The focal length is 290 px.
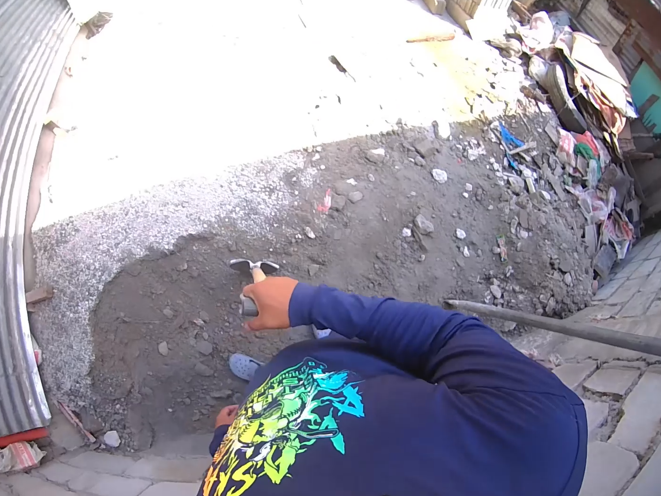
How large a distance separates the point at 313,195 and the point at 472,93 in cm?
157.7

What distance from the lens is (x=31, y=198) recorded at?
994 millimetres

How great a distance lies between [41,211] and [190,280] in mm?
1122

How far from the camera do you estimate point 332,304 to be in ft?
1.40

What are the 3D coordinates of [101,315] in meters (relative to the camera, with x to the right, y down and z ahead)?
(-1.082, 0.326, 1.039)

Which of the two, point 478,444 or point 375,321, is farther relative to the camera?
point 375,321

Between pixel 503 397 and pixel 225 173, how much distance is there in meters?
1.58

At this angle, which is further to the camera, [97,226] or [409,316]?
[97,226]

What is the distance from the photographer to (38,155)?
109.9 cm

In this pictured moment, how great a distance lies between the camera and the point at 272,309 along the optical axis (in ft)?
1.46

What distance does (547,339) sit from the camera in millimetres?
1070

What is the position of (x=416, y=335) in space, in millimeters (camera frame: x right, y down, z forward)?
(124, 123, 388)

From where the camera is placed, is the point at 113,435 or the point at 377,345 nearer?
the point at 377,345

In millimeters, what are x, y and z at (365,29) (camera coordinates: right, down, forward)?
(350, -1816, 1918)

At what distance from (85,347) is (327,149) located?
5.518 ft

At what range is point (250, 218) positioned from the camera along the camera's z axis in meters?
1.37

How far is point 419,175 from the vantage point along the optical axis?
1642 mm

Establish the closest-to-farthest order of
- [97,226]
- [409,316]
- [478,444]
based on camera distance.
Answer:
[478,444] → [409,316] → [97,226]

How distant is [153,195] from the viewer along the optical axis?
1.28 metres

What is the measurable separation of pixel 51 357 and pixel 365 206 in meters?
1.85

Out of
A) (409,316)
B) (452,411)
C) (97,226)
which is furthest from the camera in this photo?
(97,226)

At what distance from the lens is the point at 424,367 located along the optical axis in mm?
374

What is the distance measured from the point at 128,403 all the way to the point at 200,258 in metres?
0.85
